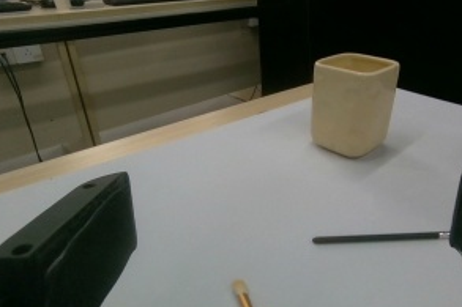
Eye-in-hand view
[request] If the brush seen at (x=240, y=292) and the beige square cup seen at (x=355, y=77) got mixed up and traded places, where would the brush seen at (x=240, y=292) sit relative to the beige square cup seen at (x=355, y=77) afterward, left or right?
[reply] right
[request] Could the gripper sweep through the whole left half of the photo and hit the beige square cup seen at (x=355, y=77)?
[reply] no
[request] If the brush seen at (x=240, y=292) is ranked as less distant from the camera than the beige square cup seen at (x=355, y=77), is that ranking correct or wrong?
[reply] correct
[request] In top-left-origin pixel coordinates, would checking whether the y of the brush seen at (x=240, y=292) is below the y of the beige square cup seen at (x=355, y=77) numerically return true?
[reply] no
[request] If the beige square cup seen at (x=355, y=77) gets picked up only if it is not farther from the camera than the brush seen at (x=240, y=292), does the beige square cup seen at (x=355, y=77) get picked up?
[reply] no
